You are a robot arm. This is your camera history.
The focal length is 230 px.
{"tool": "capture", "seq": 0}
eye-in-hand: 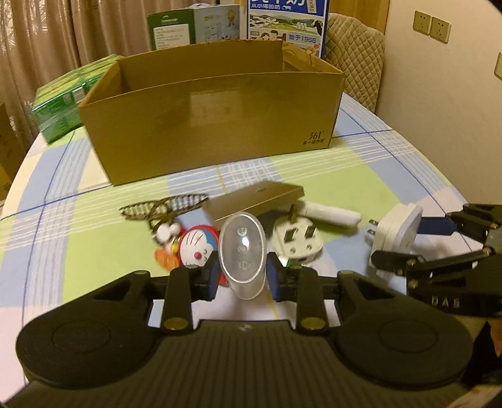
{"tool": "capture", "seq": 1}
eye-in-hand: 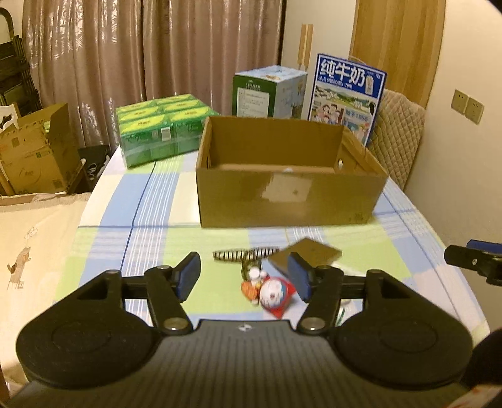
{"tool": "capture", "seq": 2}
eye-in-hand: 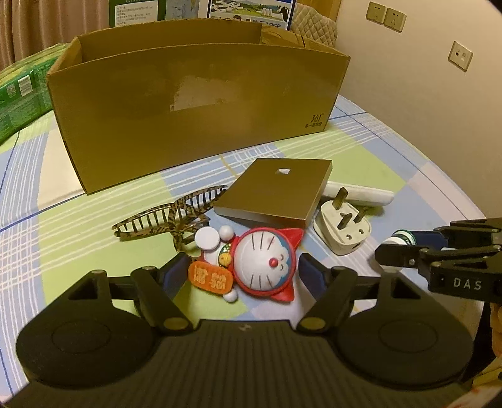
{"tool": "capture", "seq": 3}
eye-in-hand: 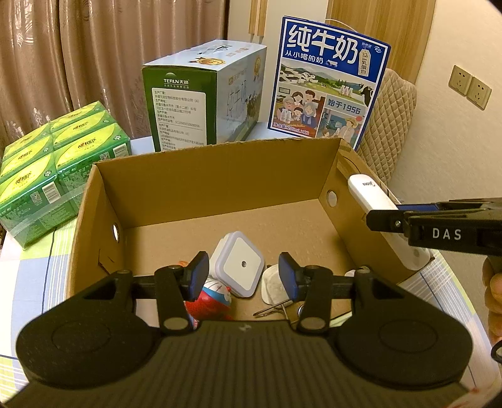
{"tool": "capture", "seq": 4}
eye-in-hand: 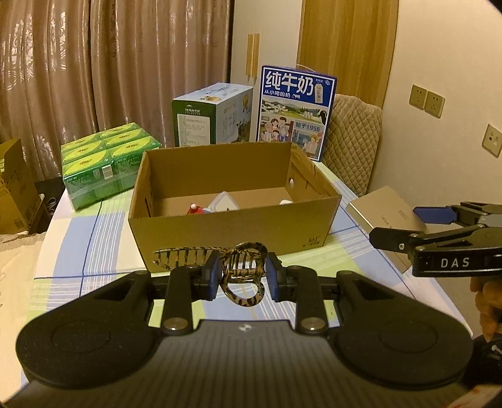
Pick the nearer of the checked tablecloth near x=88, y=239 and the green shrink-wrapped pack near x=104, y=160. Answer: That would be the checked tablecloth.
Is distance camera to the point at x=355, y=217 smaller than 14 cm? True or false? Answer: False.
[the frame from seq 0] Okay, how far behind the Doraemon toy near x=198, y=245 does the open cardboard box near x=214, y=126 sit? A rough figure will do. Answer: by 8 cm
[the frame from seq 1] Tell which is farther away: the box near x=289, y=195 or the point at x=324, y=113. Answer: Probably the point at x=324, y=113.
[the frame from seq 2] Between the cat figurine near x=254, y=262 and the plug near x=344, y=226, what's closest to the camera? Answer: The cat figurine, I think.
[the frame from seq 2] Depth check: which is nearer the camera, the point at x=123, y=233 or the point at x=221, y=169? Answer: The closer one is the point at x=123, y=233.
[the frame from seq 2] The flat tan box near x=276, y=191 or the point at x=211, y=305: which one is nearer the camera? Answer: The point at x=211, y=305, it seems.
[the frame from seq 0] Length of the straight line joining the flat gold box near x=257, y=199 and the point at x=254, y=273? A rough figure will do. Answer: Approximately 10 cm.
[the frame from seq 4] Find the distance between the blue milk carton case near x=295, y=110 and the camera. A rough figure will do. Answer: Depth: 66 cm.
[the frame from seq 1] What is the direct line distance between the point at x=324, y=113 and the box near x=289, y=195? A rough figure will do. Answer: Just about 48 cm.
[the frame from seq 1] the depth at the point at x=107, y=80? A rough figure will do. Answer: 121 cm, roughly.
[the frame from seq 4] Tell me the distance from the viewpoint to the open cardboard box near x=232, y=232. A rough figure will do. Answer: The open cardboard box near x=232, y=232 sits about 35 cm away.
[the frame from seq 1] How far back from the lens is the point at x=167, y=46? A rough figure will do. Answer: It's about 115 cm away.
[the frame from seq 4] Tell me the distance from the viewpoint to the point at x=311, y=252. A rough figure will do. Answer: It's 43 cm away.
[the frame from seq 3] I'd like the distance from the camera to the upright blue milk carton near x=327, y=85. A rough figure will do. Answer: About 43 cm from the camera.
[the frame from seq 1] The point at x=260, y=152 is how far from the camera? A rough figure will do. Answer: Depth: 56 cm.
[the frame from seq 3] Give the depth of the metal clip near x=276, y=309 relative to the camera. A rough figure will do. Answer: Depth: 26 cm.
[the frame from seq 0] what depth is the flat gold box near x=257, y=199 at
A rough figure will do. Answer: It's about 21 cm away.
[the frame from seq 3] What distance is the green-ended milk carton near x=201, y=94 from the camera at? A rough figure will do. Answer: Estimated at 29 cm.
